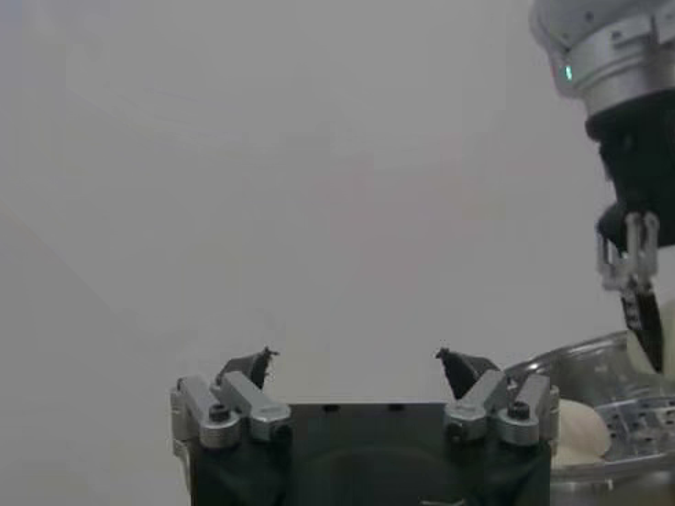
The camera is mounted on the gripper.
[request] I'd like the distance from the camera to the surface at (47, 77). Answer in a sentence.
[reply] The camera is separated from the surface at (47, 77) by 64.1 cm.
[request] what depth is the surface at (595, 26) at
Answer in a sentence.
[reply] The surface at (595, 26) is at a depth of 31.8 cm.
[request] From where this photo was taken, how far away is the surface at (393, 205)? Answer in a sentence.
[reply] The image puts the surface at (393, 205) at a depth of 70.4 cm.
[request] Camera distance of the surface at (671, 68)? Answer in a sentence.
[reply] Relative to the camera, the surface at (671, 68) sits at a depth of 31.2 cm.
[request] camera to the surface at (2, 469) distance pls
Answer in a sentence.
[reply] Along the camera's viewing axis, the surface at (2, 469) is 60.3 cm out.
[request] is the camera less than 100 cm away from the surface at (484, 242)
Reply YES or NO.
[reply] YES.
